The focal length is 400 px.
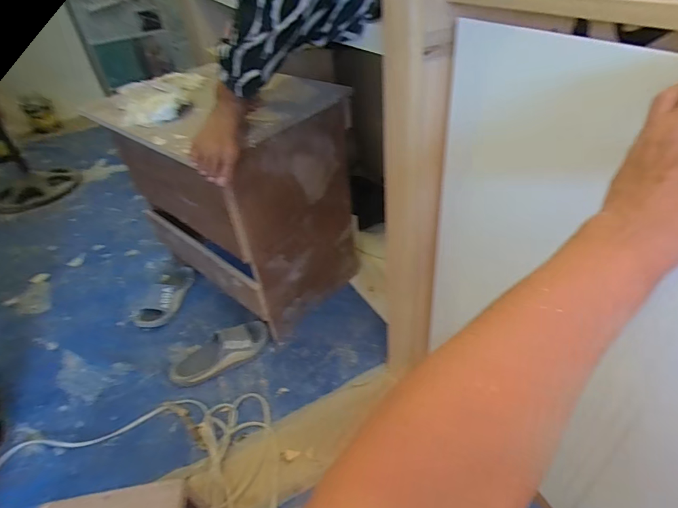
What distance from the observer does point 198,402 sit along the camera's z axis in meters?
1.052

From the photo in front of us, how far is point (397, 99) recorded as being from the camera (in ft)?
1.986

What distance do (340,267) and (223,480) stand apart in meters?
0.653

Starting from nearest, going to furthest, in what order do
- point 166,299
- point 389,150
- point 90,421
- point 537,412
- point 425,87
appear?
point 537,412 → point 425,87 → point 389,150 → point 90,421 → point 166,299

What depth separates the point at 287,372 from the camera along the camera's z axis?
3.580 ft

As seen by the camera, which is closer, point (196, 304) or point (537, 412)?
point (537, 412)

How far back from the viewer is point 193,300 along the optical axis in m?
1.347

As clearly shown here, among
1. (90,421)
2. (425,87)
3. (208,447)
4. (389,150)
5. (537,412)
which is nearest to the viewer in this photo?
(537,412)

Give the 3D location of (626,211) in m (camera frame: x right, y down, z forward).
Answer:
(0.201, -0.030, 0.282)

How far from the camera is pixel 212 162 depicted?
0.776m

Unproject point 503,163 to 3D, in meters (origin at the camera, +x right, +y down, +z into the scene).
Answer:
(0.255, -0.141, 0.627)

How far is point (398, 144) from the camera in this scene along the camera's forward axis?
0.644m

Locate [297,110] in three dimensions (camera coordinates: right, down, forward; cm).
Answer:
(-9.8, -33.6, 94.5)

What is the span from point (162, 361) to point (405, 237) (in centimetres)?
80.8

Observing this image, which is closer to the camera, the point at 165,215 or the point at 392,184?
the point at 392,184

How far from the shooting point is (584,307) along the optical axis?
252 mm

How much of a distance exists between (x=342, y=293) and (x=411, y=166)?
719 mm

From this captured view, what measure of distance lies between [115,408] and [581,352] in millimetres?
1127

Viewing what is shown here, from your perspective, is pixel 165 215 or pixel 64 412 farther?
pixel 165 215

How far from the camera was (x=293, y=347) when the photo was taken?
3.779 feet

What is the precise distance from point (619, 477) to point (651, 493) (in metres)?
0.040

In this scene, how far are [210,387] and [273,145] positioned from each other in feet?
2.174

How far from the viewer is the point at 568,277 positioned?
26.2cm
